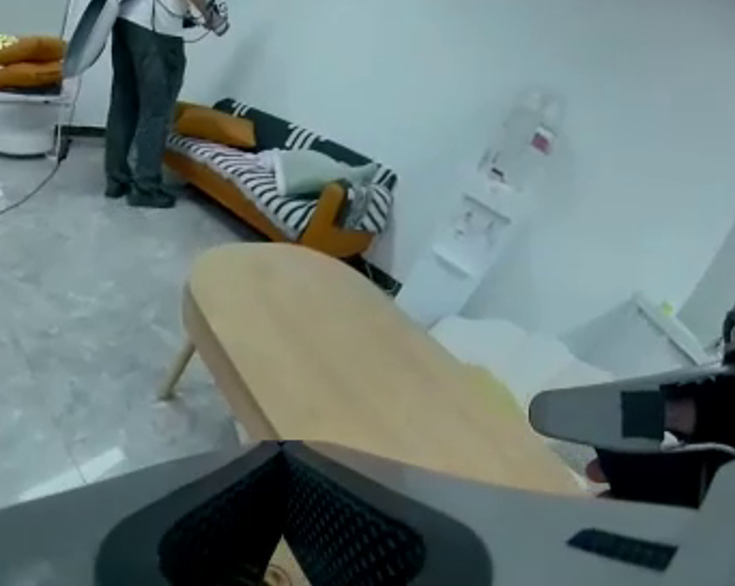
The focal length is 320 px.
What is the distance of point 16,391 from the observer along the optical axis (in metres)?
0.477

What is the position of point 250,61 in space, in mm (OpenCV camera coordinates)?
(-770, -1734, 1969)

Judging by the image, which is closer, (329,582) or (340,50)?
(329,582)

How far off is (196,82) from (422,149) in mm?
2044

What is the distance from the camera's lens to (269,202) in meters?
1.428

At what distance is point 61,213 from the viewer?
3.446 ft

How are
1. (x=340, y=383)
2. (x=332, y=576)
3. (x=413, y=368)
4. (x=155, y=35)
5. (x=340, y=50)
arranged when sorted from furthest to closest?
(x=340, y=50)
(x=155, y=35)
(x=413, y=368)
(x=340, y=383)
(x=332, y=576)

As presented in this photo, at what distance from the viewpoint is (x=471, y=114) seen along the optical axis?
5.271 feet

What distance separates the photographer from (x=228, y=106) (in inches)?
81.73

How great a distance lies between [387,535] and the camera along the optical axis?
0.217 ft

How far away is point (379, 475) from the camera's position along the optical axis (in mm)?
87

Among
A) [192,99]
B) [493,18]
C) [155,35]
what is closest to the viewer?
[155,35]

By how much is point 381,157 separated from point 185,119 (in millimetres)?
1234

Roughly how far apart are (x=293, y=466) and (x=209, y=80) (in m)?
2.999

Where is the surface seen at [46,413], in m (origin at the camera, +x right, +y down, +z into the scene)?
(-0.736, 0.305, 0.501)

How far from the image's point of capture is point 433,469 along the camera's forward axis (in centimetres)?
46.1

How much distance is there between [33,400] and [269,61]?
95.00 inches

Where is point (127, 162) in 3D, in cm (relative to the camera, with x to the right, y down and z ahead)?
(-126.7, -73.7, 136.7)

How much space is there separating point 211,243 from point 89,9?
1327mm

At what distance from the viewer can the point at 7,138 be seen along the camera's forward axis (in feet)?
3.479

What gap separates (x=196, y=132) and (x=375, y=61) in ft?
3.800

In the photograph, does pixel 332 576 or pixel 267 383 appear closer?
pixel 332 576
